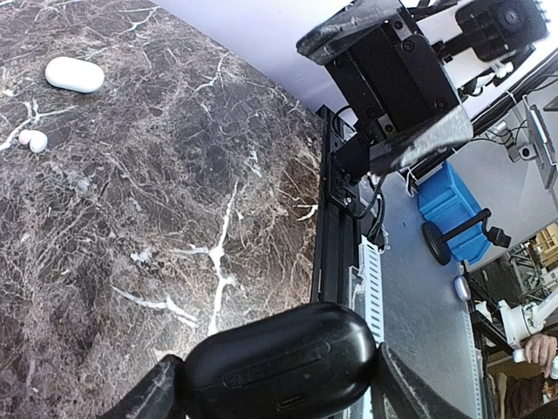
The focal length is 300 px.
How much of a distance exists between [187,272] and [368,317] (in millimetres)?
231

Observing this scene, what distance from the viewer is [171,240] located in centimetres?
24.2

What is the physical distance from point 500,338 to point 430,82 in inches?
32.94

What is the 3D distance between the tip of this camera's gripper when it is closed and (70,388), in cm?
14.7

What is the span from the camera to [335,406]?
77 mm

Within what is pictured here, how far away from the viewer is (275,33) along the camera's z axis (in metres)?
0.545

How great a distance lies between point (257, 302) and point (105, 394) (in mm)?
154

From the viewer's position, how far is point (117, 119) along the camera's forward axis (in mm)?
270

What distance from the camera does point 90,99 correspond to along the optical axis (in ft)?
0.852

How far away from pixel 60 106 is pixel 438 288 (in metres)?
0.662

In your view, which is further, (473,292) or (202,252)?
(473,292)

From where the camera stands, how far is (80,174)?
21.6 cm

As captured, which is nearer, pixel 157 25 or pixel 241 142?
pixel 241 142

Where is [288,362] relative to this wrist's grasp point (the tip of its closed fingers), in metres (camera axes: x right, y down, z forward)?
(0.002, -0.011, -0.014)

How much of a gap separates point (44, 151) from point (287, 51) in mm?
517

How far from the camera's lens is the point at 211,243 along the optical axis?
0.874 ft

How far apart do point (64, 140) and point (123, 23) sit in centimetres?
27.5

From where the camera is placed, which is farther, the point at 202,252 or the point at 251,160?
the point at 251,160

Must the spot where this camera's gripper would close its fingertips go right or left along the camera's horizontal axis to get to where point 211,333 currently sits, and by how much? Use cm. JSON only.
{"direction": "left", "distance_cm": 5.0}

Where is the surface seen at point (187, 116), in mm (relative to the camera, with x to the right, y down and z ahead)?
(-102, -114, 339)

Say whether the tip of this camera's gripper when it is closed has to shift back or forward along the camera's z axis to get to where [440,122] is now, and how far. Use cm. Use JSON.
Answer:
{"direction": "forward", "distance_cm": 4.0}

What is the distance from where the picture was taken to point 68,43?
27.5 centimetres

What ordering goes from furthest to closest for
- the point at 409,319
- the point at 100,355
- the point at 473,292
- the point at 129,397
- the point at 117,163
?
the point at 473,292
the point at 409,319
the point at 117,163
the point at 100,355
the point at 129,397

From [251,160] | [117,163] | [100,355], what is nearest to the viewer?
[100,355]

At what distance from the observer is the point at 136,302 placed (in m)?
0.196

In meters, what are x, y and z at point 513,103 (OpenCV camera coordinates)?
(0.558, -0.247, 0.500)

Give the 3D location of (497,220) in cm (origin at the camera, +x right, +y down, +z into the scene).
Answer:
(90.0, 3.7, 95.9)
